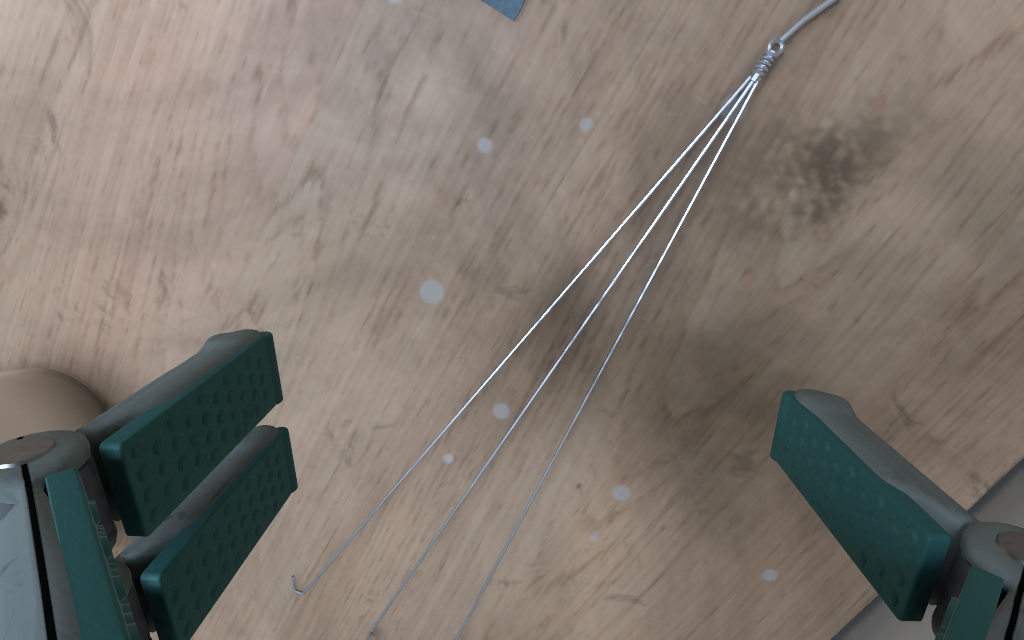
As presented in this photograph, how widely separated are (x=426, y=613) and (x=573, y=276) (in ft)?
0.78

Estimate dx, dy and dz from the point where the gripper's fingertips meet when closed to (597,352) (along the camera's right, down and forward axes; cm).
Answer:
(4.2, -0.7, 15.1)

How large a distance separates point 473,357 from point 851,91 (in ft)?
0.72

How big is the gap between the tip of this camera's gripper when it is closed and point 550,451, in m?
0.18

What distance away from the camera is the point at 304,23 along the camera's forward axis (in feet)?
0.82

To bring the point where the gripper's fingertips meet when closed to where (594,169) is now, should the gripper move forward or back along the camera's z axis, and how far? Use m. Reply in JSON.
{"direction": "forward", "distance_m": 0.127}

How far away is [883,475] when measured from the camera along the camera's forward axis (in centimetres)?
9.4

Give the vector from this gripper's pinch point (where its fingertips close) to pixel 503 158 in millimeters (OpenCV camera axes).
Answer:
(-8, -104, 129)

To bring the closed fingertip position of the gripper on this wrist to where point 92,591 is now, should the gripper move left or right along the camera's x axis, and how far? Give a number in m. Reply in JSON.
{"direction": "left", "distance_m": 0.048}

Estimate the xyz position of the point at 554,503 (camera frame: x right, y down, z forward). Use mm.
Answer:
(25, 108, 309)

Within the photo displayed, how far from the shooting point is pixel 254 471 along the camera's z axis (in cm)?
11.8

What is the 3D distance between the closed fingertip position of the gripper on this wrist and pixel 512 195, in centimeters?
15.9

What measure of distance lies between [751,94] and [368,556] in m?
0.33

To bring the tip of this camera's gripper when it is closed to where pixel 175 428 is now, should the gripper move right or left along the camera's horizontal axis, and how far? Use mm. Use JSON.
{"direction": "left", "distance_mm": 62}

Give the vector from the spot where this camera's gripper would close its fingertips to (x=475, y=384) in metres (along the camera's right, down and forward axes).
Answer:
(-0.024, 0.012, 0.163)

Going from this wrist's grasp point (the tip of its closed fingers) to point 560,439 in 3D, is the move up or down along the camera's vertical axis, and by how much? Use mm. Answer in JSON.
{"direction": "down", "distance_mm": 43}

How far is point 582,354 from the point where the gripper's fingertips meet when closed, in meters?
0.16

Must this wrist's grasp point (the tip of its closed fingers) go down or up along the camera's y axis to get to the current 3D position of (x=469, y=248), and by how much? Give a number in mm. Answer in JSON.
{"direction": "up", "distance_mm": 61}

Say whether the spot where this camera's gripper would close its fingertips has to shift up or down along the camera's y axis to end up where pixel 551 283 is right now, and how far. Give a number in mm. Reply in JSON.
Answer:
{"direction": "up", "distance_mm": 43}

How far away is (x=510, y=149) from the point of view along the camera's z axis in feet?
0.85
